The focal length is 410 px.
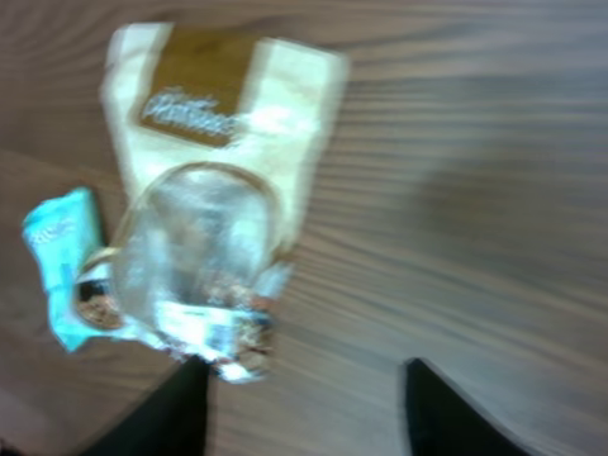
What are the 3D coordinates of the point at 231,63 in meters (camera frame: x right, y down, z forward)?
(-0.042, -0.094, 0.237)

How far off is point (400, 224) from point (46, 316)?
36.3cm

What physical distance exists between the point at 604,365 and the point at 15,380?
0.547 m

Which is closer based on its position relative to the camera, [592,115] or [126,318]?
[592,115]

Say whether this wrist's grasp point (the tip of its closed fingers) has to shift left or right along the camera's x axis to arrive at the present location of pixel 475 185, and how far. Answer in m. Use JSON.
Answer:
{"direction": "right", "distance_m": 0.087}

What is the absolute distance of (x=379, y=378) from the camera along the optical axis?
261 millimetres

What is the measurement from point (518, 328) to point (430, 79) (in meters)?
0.141

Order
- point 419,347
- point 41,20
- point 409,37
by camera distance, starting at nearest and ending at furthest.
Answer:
point 409,37 → point 419,347 → point 41,20

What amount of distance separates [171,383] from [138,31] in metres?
0.255

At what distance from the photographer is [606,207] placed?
0.187m

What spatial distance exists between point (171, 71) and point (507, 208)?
20.4 centimetres

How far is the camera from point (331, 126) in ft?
0.777

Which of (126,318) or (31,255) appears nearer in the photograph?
(126,318)

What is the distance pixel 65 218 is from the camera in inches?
12.85

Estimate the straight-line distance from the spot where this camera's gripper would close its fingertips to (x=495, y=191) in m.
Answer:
0.156

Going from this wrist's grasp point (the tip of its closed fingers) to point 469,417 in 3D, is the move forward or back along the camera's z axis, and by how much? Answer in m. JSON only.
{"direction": "back", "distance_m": 0.030}

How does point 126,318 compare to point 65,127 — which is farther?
point 65,127

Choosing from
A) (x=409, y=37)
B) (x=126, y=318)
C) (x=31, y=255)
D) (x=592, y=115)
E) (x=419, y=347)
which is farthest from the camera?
(x=31, y=255)

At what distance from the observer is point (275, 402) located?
30.3 cm

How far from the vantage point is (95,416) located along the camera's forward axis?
1.343ft

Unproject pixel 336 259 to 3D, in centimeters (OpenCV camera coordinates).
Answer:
(2.0, 1.9, 25.5)

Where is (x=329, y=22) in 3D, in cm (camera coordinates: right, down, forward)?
(1.5, -11.3, 22.4)

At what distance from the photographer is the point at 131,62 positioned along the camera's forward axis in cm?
26.3

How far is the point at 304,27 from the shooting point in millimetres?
231

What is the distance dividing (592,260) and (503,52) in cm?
11.0

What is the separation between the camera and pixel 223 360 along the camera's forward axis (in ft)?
0.932

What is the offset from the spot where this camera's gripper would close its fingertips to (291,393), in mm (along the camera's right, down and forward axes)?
(-11, 84, 199)
